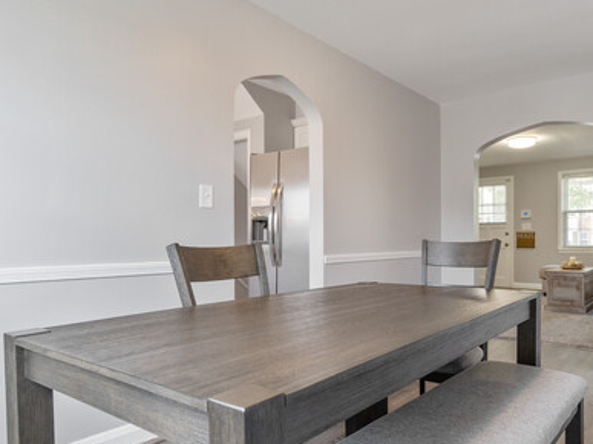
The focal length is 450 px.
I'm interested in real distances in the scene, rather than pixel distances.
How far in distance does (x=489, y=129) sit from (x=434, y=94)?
25.0 inches

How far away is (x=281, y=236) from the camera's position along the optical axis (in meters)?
3.78

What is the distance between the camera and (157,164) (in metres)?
2.37

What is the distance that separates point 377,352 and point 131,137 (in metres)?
1.86

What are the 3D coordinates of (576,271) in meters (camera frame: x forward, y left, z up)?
(5.49, -3.70, -0.65)

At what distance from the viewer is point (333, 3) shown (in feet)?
9.22

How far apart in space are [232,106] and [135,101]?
58 centimetres

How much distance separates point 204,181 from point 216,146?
0.72 feet

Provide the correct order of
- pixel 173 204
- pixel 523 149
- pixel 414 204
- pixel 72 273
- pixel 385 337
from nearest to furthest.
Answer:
pixel 385 337, pixel 72 273, pixel 173 204, pixel 414 204, pixel 523 149

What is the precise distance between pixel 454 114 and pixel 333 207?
202 cm

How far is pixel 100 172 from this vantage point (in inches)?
85.8

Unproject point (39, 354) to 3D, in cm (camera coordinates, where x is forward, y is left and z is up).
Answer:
(101, 53, -28)

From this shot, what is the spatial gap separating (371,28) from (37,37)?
1968mm

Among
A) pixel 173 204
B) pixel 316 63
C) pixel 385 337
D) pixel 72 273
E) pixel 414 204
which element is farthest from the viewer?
pixel 414 204

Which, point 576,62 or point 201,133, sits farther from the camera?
point 576,62

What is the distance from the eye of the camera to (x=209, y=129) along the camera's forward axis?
8.53ft

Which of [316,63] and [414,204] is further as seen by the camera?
[414,204]

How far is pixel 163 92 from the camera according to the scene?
241 centimetres

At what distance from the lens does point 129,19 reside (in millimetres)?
2314

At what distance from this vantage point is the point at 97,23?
2.20 meters

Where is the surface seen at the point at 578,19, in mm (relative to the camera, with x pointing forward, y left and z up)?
(2769, -1823, 1310)

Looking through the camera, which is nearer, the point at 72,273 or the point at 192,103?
the point at 72,273

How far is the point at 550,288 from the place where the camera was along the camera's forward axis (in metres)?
5.65
